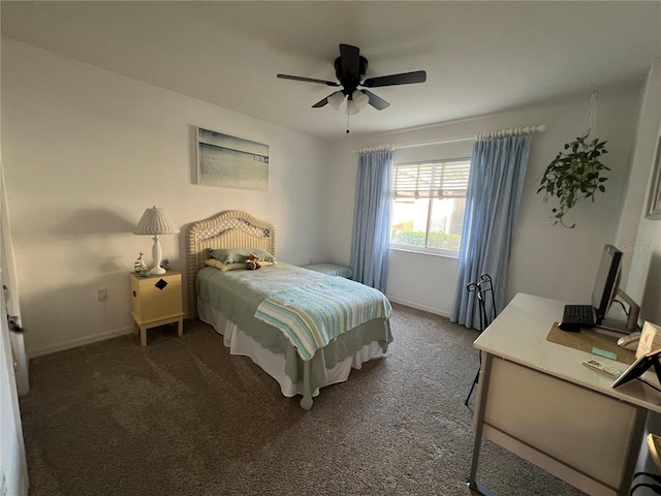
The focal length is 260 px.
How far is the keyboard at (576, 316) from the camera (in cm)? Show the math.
Endpoints: (562, 317), (596, 317)
Physical size ≈ 21.1 cm
Size in the image = 596 - 562 = 34 px
Depth = focal length * physical size / size in the image = 260 * 21.1 / 34 = 161.4 cm
